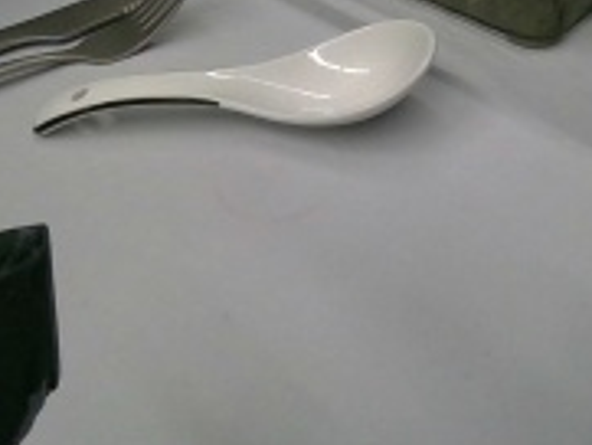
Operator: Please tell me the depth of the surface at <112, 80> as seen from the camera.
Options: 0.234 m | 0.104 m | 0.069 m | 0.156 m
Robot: 0.234 m
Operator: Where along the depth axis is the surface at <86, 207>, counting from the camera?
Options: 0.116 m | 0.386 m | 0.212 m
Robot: 0.212 m
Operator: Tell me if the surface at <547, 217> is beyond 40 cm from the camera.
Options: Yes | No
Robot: No
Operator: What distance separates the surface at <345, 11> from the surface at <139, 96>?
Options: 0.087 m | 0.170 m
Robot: 0.087 m
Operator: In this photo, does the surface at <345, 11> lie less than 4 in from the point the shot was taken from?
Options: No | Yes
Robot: No
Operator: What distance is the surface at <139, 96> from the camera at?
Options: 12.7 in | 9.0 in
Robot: 9.0 in
